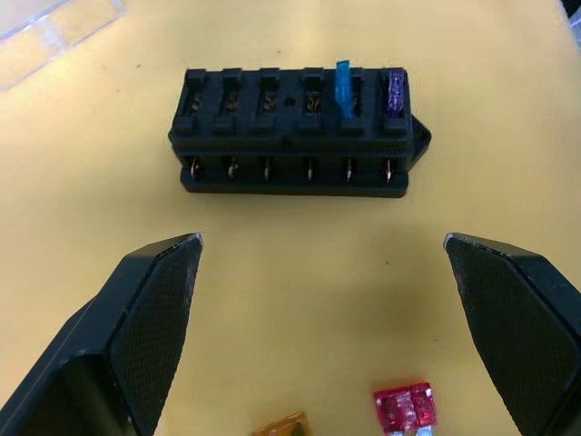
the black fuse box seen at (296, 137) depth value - 12.6 cm.
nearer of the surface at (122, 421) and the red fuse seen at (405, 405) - The surface at (122, 421).
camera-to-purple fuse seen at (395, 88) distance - 12.7 cm.
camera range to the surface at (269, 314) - 12.4 cm.
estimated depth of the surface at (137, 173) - 15.6 cm.
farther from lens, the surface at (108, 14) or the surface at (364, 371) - The surface at (108, 14).
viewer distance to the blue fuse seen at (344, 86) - 12.7 cm.
